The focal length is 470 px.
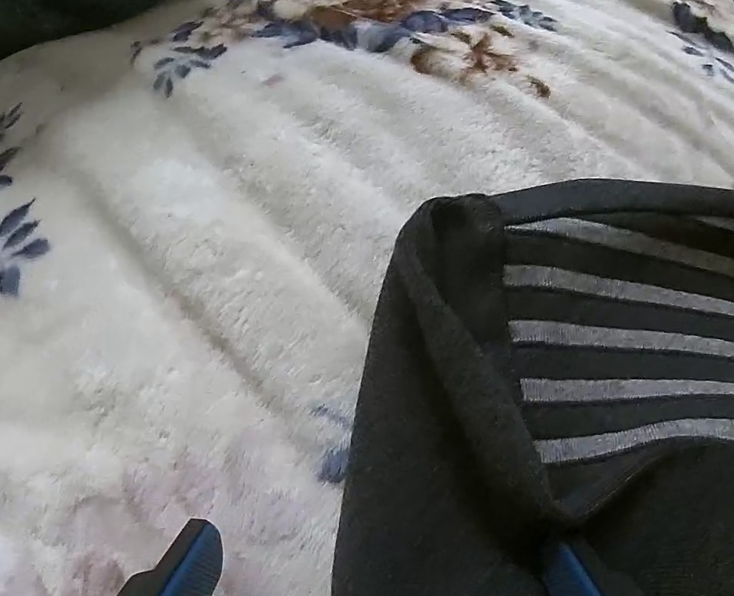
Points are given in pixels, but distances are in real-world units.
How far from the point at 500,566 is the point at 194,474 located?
94 mm

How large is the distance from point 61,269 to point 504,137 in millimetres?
191

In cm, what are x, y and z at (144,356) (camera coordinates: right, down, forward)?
(-7.6, 1.7, 14.7)

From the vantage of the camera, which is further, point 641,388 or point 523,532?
point 641,388

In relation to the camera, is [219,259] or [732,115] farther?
[732,115]

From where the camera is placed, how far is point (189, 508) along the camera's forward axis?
126 millimetres

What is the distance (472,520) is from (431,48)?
21.4 cm

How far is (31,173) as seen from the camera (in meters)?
0.192

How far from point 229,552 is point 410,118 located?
0.178 m

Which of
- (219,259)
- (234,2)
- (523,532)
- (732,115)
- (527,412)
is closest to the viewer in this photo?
(523,532)

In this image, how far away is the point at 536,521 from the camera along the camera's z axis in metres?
0.096

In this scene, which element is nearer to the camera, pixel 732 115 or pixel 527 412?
pixel 527 412

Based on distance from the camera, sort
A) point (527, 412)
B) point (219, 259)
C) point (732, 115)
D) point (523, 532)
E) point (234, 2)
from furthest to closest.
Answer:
point (234, 2)
point (732, 115)
point (219, 259)
point (527, 412)
point (523, 532)

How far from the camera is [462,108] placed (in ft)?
0.638

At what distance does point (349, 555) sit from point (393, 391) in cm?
4.4

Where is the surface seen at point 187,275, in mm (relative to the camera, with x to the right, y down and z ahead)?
(-64, -10, 160)

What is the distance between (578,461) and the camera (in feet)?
0.413

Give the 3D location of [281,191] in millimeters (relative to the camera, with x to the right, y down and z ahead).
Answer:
(-32, -41, 174)

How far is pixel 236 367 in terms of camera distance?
0.145m

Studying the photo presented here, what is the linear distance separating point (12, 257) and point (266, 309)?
13.2cm

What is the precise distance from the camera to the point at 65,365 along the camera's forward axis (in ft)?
0.482

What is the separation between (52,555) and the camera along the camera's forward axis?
11.8 cm

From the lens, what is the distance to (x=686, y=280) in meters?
0.154
